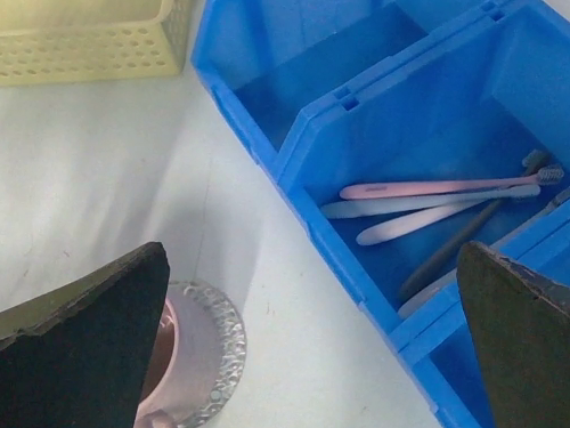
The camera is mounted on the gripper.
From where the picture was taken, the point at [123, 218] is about 446 mm away.
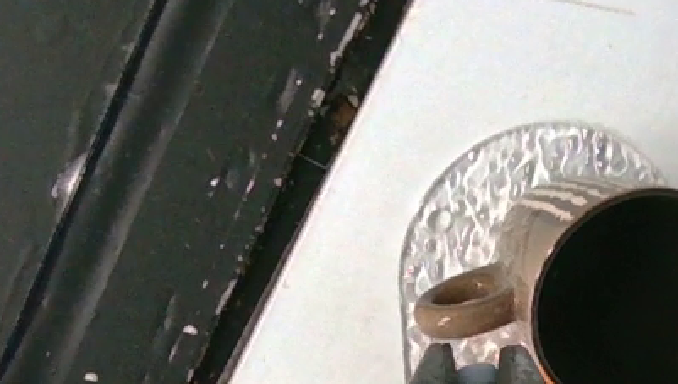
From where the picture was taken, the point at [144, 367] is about 278 mm away.
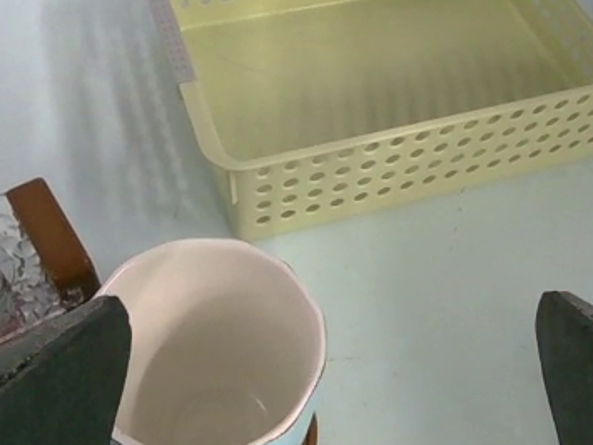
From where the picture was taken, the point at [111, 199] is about 445 mm away.
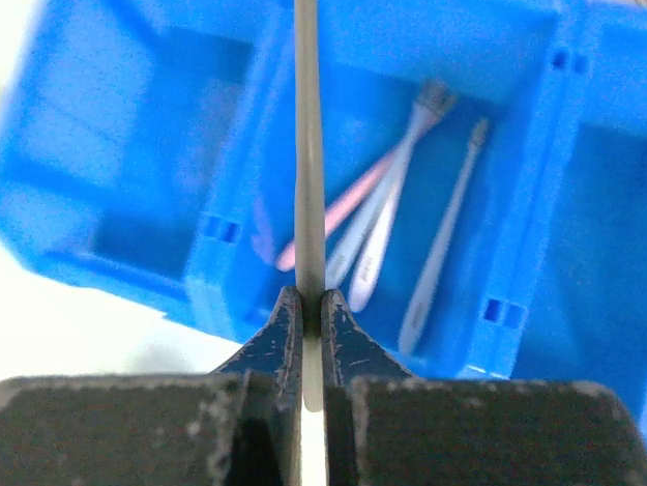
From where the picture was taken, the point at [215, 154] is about 353 mm away.
